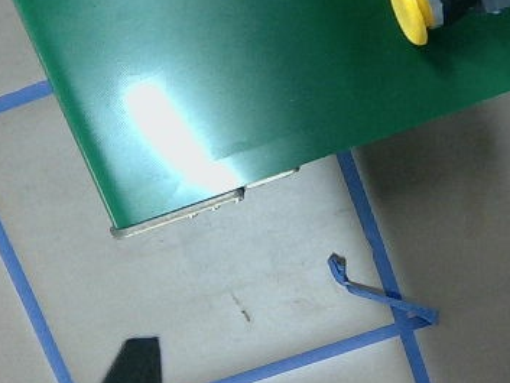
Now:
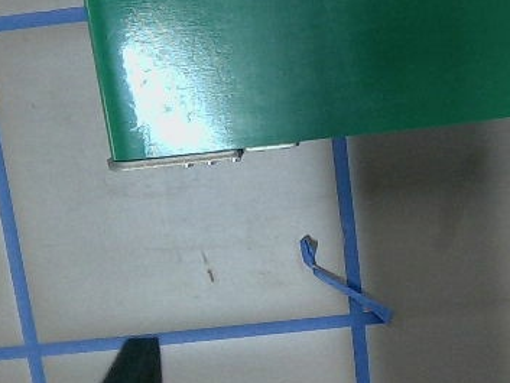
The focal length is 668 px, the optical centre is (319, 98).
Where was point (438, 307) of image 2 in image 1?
[482, 295]
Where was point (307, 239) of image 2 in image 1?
[333, 257]
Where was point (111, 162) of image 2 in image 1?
[114, 230]
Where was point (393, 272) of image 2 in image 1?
[429, 271]
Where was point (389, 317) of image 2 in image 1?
[435, 317]
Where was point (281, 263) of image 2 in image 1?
[313, 288]
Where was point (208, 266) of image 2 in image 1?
[241, 307]
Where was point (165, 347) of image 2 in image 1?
out of view
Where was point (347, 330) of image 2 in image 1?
[396, 339]
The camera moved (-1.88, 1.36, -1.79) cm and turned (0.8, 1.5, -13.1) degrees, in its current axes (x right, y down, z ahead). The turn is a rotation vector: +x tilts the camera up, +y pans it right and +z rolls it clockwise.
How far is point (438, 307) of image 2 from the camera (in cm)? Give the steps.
Match in image 1: (482, 295)
Lens distortion: small
Corrected for the turn = (482, 295) rotated by (-0.8, -1.5, 13.1) degrees = (415, 334)
Disparity in y = 334 - 307 = 27 px
Pixels from centre = 334 - 98 = 236 px
Depth = (focal length × move down - pixels from centre × move ahead) / disparity = (668 × 1.36 - 236 × (-1.79)) / 27 = (908.48 - (-422.44)) / 27 = 1330.92 / 27 = 49.3 cm
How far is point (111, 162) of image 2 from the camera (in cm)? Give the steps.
Match in image 1: (114, 230)
Lens distortion: small
Corrected for the turn = (114, 230) rotated by (-0.8, -1.5, 13.1) degrees = (68, 188)
Disparity in x = 68 - 111 = -43 px
Pixels from centre = 68 - 319 = -251 px
Depth = (focal length × move right - pixels from centre × move ahead) / disparity = (668 × (-1.88) - (-251) × (-1.79)) / (-43) = (-1255.84 - 449.29) / (-43) = -1705.13 / (-43) = 39.7 cm
